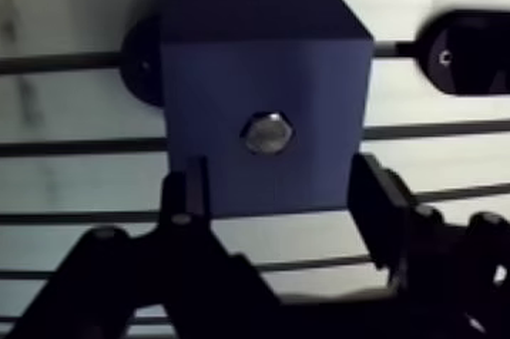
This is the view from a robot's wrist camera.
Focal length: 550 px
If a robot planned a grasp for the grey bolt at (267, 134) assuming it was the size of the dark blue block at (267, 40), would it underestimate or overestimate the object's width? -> Overestimate
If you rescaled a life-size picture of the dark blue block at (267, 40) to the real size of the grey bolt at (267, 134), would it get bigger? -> No
